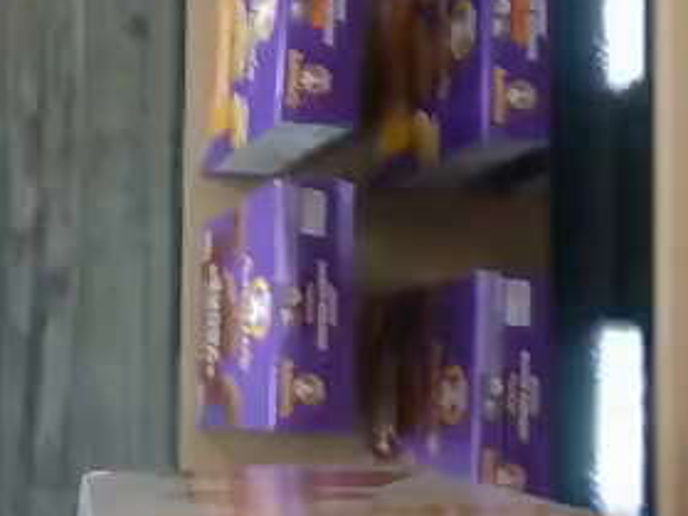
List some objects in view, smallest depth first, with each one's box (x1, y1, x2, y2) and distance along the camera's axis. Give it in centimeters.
- purple box: [197, 180, 358, 432]; 82.6 cm
- purple box: [367, 272, 550, 496]; 86.5 cm

